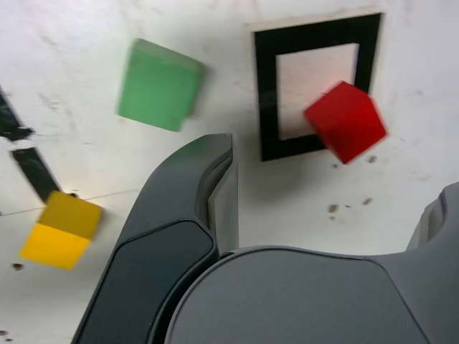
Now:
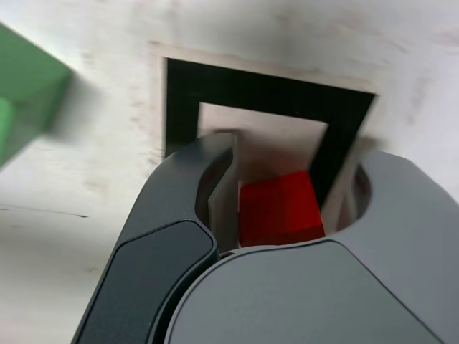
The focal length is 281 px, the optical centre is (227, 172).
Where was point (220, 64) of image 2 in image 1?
[285, 25]
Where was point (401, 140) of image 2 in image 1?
[405, 38]
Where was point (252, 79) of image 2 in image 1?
[305, 29]
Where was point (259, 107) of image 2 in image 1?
[313, 46]
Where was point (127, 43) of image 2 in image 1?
[229, 30]
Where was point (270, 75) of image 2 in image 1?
[316, 22]
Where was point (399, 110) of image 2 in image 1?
[397, 18]
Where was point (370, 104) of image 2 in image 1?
[379, 20]
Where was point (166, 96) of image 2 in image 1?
[256, 58]
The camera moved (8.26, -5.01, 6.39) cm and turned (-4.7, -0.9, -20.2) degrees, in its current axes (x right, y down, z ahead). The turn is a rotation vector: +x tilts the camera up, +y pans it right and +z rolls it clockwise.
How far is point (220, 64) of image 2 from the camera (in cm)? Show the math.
In image 1: (285, 25)
Lens distortion: small
With the camera's turn undone = (285, 25) rotated by (4.7, 0.9, 20.2) degrees = (346, 26)
Disparity in x = 346 - 220 = 126 px
Pixels from centre = 346 - 227 = 119 px
Depth = (focal length × move right - pixels from centre × move ahead) / disparity = (281 × 8.26 - 119 × 6.39) / 126 = (2321.06 - 760.41) / 126 = 1560.65 / 126 = 12.4 cm
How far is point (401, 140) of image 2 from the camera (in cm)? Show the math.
In image 1: (405, 38)
Lens distortion: small
With the camera's turn undone = (405, 38) rotated by (4.7, 0.9, 20.2) degrees = (459, 82)
Disparity in x = 459 - 401 = 58 px
Pixels from centre = 459 - 227 = 232 px
Depth = (focal length × move right - pixels from centre × move ahead) / disparity = (281 × 8.26 - 232 × 6.39) / 58 = (2321.06 - 1482.48) / 58 = 838.58 / 58 = 14.5 cm
